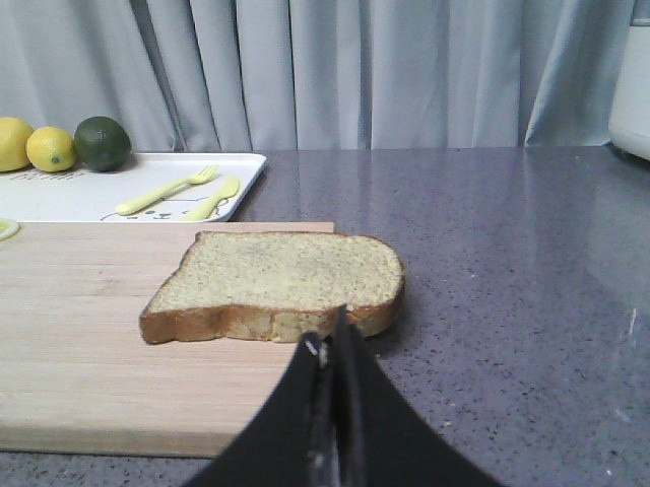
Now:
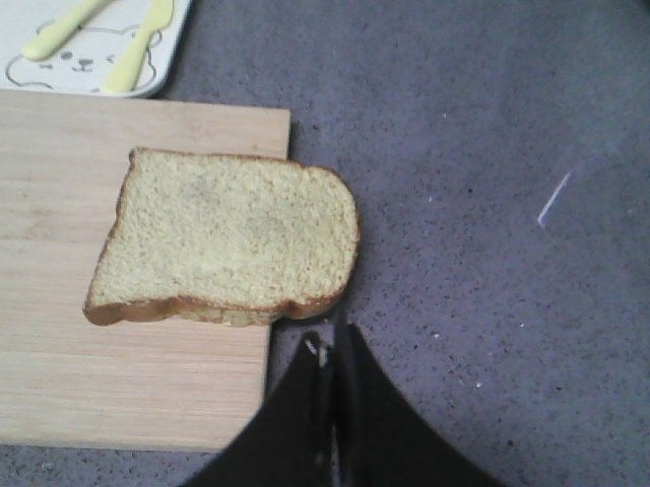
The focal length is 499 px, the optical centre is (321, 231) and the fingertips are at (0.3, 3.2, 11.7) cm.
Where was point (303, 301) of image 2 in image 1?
[351, 308]
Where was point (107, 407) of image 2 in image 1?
[148, 400]
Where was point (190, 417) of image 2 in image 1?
[232, 407]
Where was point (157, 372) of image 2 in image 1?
[204, 374]
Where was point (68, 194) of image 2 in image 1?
[138, 271]
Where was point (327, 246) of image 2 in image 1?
[373, 277]
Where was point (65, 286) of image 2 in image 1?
[123, 321]
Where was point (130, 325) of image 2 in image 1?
[181, 344]
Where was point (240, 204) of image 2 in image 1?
[290, 255]
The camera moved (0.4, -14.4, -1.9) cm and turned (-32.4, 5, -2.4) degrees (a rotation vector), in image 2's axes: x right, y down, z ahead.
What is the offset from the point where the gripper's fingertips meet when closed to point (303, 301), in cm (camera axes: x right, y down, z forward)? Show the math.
Same point in image 1: (351, 308)
Lens distortion: small
With the camera's turn undone = (351, 308) rotated by (32.4, -5, 2.4) degrees = (310, 13)
Shift in y = 13 - 301 = -288 px
Pixels from centre = 13 - 231 = -218 px
Depth = (focal length * move down - pixels from centre * move ahead) / shift = (499 * (-14.4) - (-218) * (-1.9)) / (-288) = (-7185.6 - 414.2) / (-288) = -7599.8 / (-288) = 26.4 cm
Right of the camera = (x - centre x) * depth / focal length = (303 - 321) * 26.4 / 499 = -1.0 cm
Down from the camera = (y - centre y) * depth / focal length = (301 - 231) * 26.4 / 499 = 3.7 cm
Offset = (right, down, depth) - fingertips = (-1.0, 3.7, 26.4) - (0.3, 3.2, 11.7) = (-1.3, 0.5, 14.7) cm
If I closed now, would that point be between the fingertips? no
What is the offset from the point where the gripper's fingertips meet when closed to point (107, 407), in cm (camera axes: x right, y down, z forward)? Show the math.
Same point in image 1: (148, 400)
Lens distortion: small
With the camera's turn undone = (148, 400) rotated by (32.4, -5, 2.4) degrees = (100, 102)
Shift in y = 102 - 407 = -305 px
Pixels from centre = 102 - 231 = -129 px
Depth = (focal length * move down - pixels from centre * move ahead) / shift = (499 * (-14.4) - (-129) * (-1.9)) / (-305) = (-7185.6 - 245.1) / (-305) = -7430.7 / (-305) = 24.4 cm
Right of the camera = (x - centre x) * depth / focal length = (107 - 321) * 24.4 / 499 = -10.5 cm
Down from the camera = (y - centre y) * depth / focal length = (407 - 231) * 24.4 / 499 = 8.6 cm
Offset = (right, down, depth) - fingertips = (-10.5, 8.6, 24.4) - (0.3, 3.2, 11.7) = (-10.8, 5.4, 12.7) cm
If I closed now, would that point be between the fingertips? no
